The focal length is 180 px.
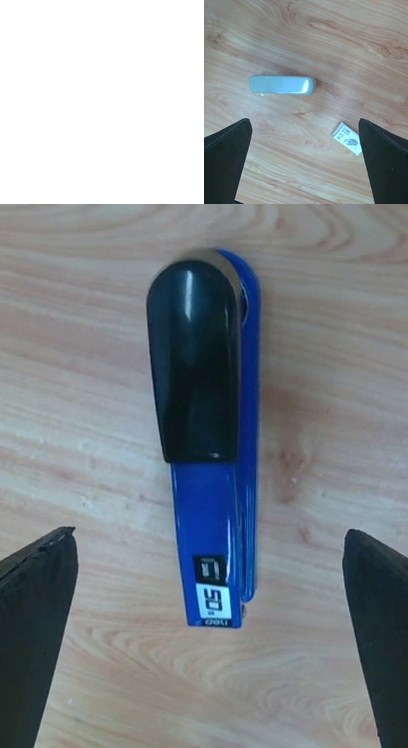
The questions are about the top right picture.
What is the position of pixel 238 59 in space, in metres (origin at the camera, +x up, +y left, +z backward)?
(0.074, 0.118, -0.317)

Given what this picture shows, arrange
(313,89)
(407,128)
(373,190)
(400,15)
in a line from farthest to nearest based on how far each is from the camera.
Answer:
(407,128)
(400,15)
(313,89)
(373,190)

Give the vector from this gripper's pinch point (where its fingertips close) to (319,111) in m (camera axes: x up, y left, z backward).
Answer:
(0.000, -0.031, -0.177)

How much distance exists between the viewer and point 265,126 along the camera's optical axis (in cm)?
33.1

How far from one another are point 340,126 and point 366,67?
11.2cm

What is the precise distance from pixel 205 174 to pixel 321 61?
26.5cm

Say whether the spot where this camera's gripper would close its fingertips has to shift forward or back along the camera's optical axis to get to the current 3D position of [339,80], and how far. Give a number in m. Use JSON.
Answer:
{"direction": "forward", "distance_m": 0.169}

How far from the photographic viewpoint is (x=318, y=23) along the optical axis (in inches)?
12.12

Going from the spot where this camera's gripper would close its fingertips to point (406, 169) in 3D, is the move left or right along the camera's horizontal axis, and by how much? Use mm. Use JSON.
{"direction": "right", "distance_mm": 49}

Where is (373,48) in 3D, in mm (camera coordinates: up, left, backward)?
(91, -115, -311)

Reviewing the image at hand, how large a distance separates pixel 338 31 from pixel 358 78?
8.7 cm

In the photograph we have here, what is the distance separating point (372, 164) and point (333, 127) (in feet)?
0.70

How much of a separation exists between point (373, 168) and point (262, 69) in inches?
10.05

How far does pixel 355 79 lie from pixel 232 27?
0.23 m

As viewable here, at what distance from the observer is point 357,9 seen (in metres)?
0.30

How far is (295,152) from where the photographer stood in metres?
0.34

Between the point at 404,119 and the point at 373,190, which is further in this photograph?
the point at 404,119

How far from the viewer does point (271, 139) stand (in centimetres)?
33.4

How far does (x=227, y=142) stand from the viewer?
0.10 m

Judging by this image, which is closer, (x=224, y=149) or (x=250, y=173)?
(x=224, y=149)

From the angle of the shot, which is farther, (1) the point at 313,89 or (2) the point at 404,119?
(2) the point at 404,119

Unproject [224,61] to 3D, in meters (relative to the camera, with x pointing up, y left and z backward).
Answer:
(0.071, 0.144, -0.318)

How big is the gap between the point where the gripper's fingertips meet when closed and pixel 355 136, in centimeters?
19.0

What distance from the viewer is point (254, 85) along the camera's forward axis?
0.28 meters

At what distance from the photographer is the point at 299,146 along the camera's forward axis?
334 millimetres

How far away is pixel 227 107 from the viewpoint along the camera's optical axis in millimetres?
328

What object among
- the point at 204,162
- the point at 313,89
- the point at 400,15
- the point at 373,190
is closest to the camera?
the point at 204,162
